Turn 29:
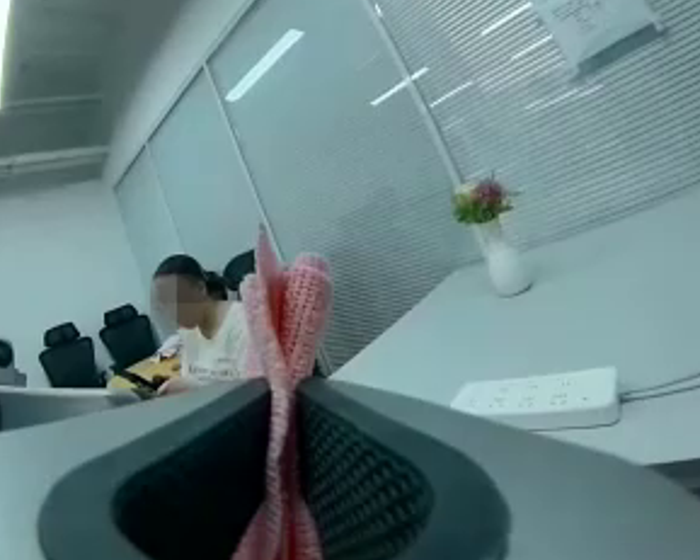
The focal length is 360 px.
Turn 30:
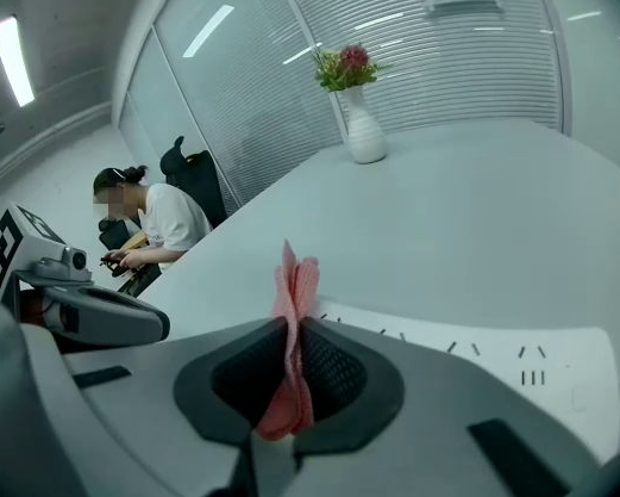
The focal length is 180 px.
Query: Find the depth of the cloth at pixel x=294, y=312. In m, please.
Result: 0.10 m or so.
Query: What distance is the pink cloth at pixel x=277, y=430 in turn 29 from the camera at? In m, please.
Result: Roughly 0.10 m.
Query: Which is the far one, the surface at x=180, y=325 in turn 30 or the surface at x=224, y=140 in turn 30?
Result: The surface at x=224, y=140 in turn 30 is the farther one.
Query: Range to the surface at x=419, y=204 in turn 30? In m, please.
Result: The camera is 0.24 m from the surface at x=419, y=204 in turn 30.
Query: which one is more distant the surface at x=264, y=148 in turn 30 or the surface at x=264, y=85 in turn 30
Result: the surface at x=264, y=148 in turn 30
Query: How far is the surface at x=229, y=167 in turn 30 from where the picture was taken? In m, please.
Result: Somewhere near 1.37 m.
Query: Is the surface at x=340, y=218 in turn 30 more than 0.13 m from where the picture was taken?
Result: yes
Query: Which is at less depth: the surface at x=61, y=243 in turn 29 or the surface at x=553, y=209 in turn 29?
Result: Pretty sure it's the surface at x=553, y=209 in turn 29.
